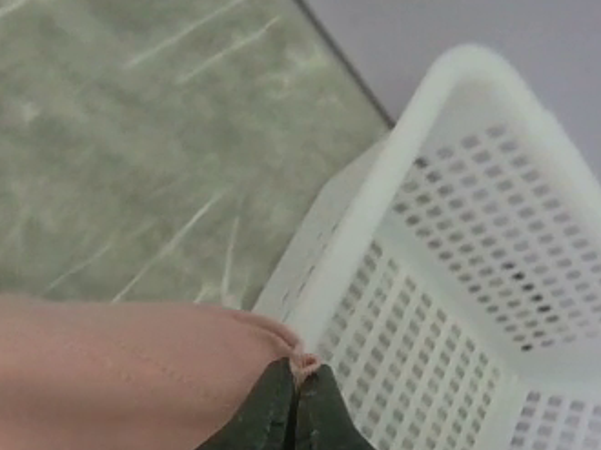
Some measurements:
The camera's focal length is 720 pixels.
Q: How far does the camera sit from point x=0, y=42?
A: That's 285 mm.
Q: Find the depth of point x=250, y=79.
A: Maybe 356 mm.
Q: Looking from the camera, how much further away is point x=372, y=133 than point x=122, y=62?
A: Close to 89 mm.
Q: So how far away from us is point x=66, y=285 in this picture?
A: Estimated at 288 mm.
